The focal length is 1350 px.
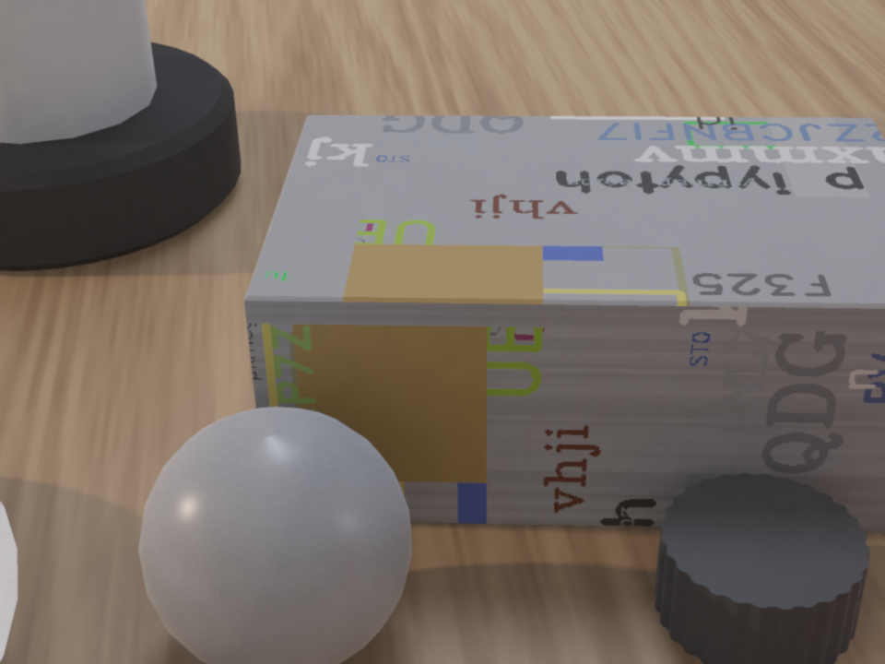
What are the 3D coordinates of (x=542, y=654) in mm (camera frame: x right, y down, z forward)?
(22, 70, 294)

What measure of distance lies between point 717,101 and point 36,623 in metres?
0.358

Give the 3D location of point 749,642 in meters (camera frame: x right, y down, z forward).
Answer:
(0.064, 0.065, 0.282)

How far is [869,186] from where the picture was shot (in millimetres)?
339

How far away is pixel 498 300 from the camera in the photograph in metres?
0.296

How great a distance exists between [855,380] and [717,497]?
0.040 m

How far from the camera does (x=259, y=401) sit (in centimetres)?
31.3

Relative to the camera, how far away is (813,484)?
1.043 feet

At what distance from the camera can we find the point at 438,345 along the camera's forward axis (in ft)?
0.992

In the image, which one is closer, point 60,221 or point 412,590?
point 412,590

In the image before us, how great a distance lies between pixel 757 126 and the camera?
372 millimetres

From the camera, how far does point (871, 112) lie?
539 millimetres

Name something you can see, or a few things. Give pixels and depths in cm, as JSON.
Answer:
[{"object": "cap", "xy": [760, 572], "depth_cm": 28.4}]

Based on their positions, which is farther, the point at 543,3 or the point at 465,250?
the point at 543,3

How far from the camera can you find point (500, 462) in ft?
1.047

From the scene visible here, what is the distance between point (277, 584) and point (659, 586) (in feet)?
0.301

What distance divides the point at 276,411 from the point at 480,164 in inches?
4.22

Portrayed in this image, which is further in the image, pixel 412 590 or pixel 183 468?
pixel 412 590
